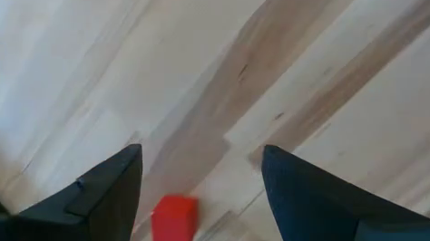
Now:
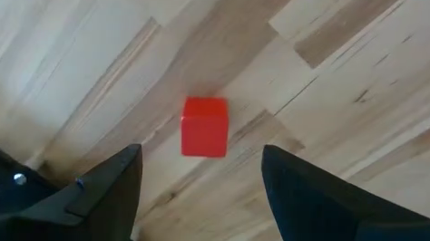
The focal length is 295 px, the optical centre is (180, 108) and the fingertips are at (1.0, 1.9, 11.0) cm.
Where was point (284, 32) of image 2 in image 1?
[237, 144]
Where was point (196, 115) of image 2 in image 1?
[169, 210]
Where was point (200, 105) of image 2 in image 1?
[174, 201]
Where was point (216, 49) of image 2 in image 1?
[185, 157]
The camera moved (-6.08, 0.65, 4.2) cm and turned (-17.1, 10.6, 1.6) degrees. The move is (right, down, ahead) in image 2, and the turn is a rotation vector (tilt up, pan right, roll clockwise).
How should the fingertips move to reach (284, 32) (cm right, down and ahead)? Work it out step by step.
Same point in image 1: (237, 144)
Lens distortion: small
Without the rotation = (237, 144) rotated by (17.1, -10.6, -1.6) degrees = (181, 54)
Parallax in x = 181 - 284 = -103 px
Pixels from centre = 181 - 180 = 1 px
Depth = (focal length * move right - pixels from centre * move ahead) / parallax = (295 * (-6.08) - 1 * 4.2) / (-103) = (-1793.6 - 4.2) / (-103) = -1797.8 / (-103) = 17.5 cm
Right of the camera = (x - centre x) * depth / focal length = (284 - 180) * 17.5 / 295 = 6.2 cm
Down from the camera = (y - centre y) * depth / focal length = (32 - 108) * 17.5 / 295 = -4.5 cm
Offset = (right, down, depth) - fingertips = (6.2, -4.5, 17.5) - (1.0, 1.9, 11.0) = (5.2, -6.4, 6.5) cm
If I closed now, would that point be between the fingertips? no
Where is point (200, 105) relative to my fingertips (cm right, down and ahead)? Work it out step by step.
Same point in image 1: (174, 201)
Lens distortion: small
Without the rotation = (174, 201) rotated by (17.1, -10.6, -1.6) degrees = (121, 112)
Parallax in x = 121 - 200 = -79 px
Pixels from centre = 121 - 180 = -59 px
Depth = (focal length * move right - pixels from centre * move ahead) / parallax = (295 * (-6.08) - (-59) * 4.2) / (-79) = (-1793.6 - (-247.8)) / (-79) = -1545.8 / (-79) = 19.6 cm
Right of the camera = (x - centre x) * depth / focal length = (200 - 180) * 19.6 / 295 = 1.3 cm
Down from the camera = (y - centre y) * depth / focal length = (105 - 108) * 19.6 / 295 = -0.2 cm
Offset = (right, down, depth) - fingertips = (1.3, -0.2, 19.6) - (1.0, 1.9, 11.0) = (0.3, -2.1, 8.6) cm
If I closed now, would that point be between the fingertips? no
